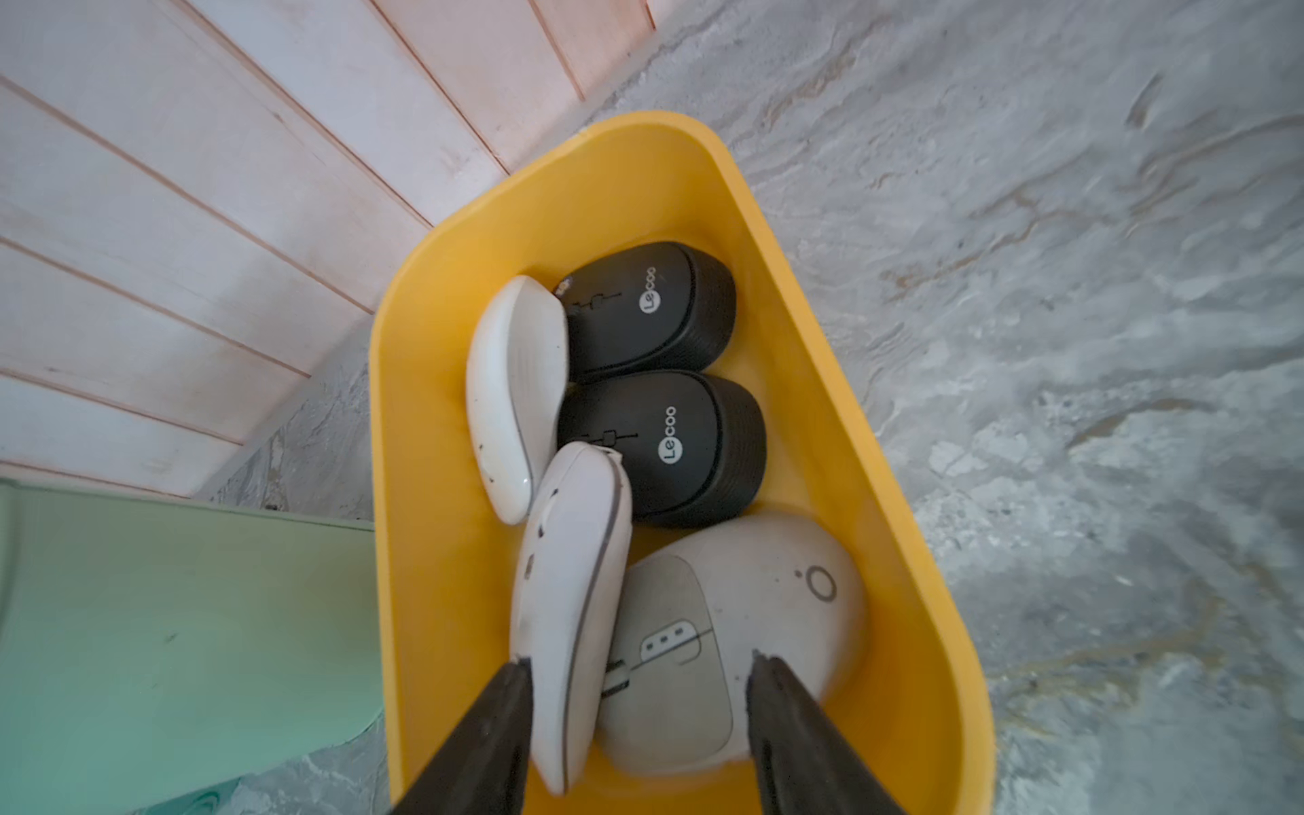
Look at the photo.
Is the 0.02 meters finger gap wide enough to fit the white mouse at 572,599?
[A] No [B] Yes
[A]
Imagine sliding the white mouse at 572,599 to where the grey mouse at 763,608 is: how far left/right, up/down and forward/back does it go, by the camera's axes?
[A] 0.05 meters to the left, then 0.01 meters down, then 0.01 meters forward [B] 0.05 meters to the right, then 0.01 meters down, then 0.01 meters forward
[B]
